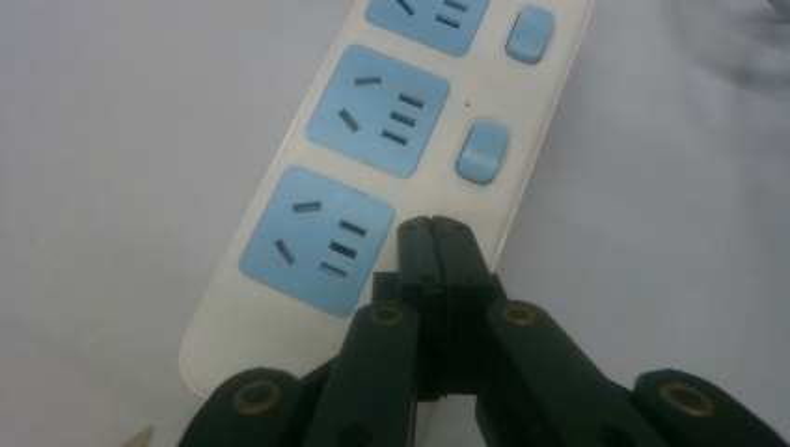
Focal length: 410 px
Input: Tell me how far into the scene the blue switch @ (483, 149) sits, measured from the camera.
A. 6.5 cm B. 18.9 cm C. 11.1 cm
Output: C
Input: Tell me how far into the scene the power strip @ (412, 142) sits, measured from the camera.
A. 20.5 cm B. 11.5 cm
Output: B
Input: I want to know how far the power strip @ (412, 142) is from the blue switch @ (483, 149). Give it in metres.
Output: 0.020 m.
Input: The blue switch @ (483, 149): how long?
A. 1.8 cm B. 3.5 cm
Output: A
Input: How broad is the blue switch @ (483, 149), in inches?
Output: 0.4 in.
